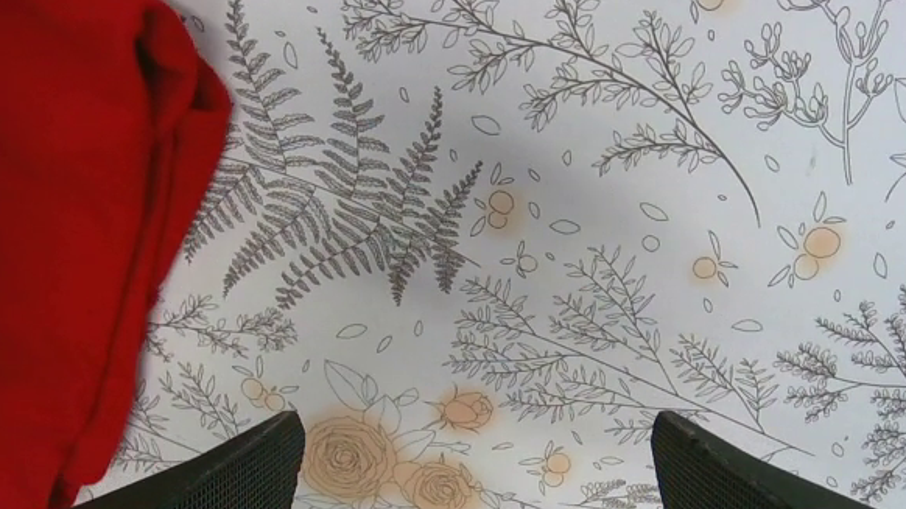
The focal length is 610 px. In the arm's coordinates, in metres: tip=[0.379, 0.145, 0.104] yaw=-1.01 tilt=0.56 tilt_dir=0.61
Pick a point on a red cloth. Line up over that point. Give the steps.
Red cloth: at (105, 117)
Where the gripper would land: (487, 322)
Offset right in the picture: about -0.132 m
Offset up in the picture: about 0.076 m
Picture right, in the arm's axes = (cos(yaw), sin(yaw)) = (cos(-1.01), sin(-1.01)) = (0.532, -0.847)
Picture up, in the arm's axes = (-sin(yaw), cos(yaw)) = (0.847, 0.532)
Move = offset right * picture right + offset up * picture up = -0.132 * (0.532, -0.847) + 0.076 * (0.847, 0.532) = (-0.006, 0.152) m
Goal = tip + move = (0.379, 0.145) + (-0.006, 0.152) = (0.373, 0.297) m
Length of the move = sqrt((-0.006)^2 + 0.152^2) = 0.152 m
Lined up before the move (within 0.02 m)? 0.152 >= 0.02, so no
